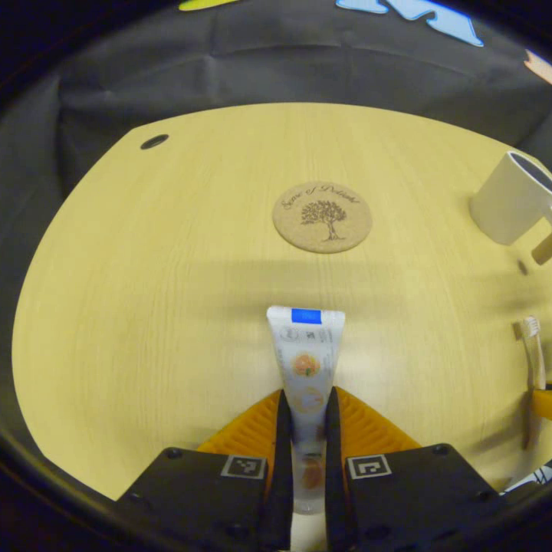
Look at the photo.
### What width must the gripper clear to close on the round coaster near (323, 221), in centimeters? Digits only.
9.2

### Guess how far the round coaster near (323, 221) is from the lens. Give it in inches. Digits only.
8.5

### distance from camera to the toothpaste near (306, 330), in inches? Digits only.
4.4

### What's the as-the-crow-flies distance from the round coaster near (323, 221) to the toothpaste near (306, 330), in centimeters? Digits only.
13.8

